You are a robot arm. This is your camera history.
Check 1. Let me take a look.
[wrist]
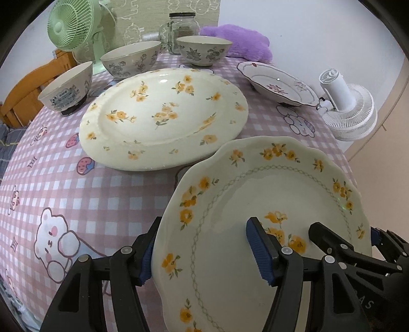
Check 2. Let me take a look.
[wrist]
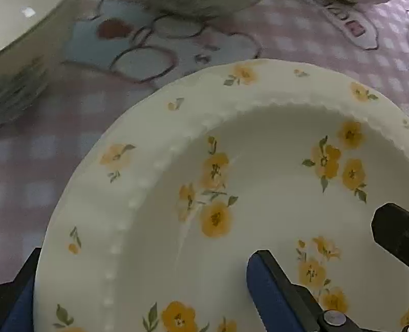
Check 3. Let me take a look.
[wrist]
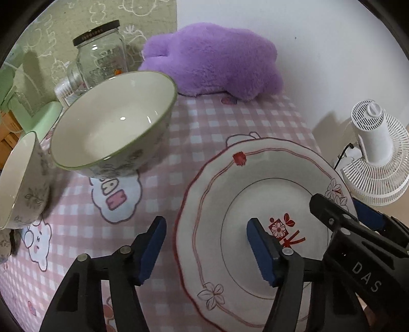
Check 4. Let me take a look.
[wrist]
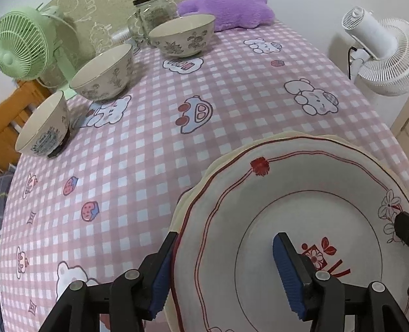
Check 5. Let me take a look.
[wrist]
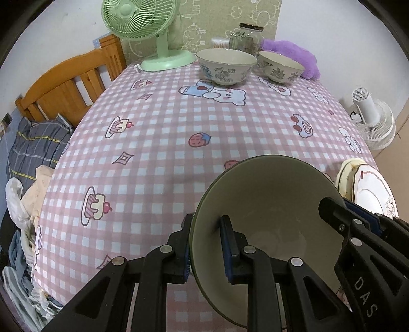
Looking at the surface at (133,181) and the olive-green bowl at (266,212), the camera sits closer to the olive-green bowl at (266,212).
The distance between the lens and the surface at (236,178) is 11.7 centimetres.
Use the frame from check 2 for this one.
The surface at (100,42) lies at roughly 16.8 centimetres from the camera.
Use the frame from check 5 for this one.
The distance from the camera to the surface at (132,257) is 14.0 centimetres.
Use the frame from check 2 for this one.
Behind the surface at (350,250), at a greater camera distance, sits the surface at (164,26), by 4.5 centimetres.
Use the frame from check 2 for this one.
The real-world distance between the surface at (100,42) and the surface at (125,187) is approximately 11.2 centimetres.
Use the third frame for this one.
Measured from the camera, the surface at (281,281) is 5.6 centimetres away.
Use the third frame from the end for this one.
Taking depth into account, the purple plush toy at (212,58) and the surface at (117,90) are 12.6 centimetres apart.
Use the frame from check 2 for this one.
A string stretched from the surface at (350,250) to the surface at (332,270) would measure 1.4 centimetres.
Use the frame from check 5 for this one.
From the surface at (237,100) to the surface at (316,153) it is 17.3 centimetres.
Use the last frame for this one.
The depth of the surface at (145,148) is 20.8 centimetres.
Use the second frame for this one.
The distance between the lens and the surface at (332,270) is 13.4 centimetres.
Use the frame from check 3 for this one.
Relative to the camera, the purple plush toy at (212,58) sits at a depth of 16.3 centimetres.
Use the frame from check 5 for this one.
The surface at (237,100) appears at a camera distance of 26.9 centimetres.
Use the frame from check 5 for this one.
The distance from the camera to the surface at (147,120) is 23.8 centimetres.
